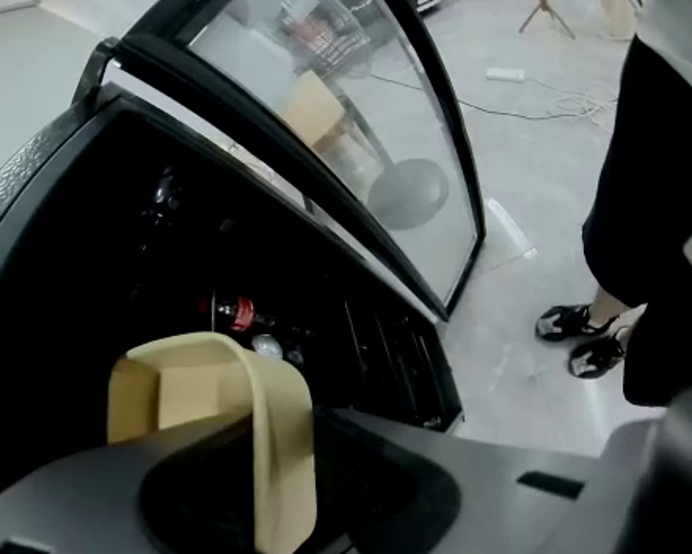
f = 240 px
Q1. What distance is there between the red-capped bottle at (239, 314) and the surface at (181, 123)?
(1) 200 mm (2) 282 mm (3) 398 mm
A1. (2) 282 mm

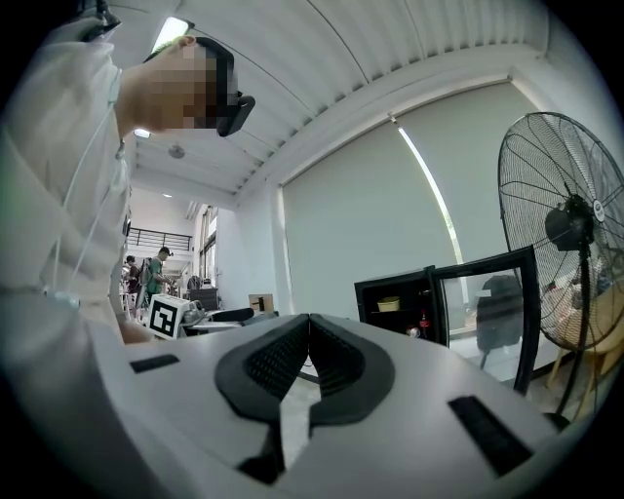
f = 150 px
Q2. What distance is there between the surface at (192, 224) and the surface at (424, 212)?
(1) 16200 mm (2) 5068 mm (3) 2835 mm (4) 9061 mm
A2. (4) 9061 mm

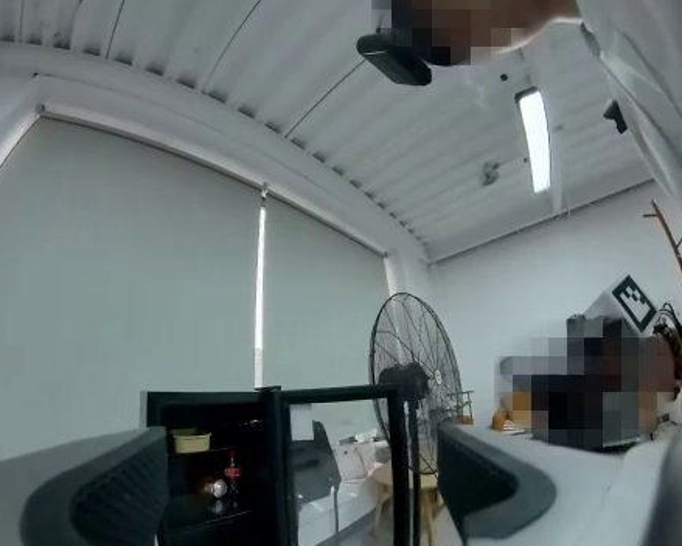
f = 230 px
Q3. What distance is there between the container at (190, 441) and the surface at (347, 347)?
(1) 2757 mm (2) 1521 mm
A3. (2) 1521 mm

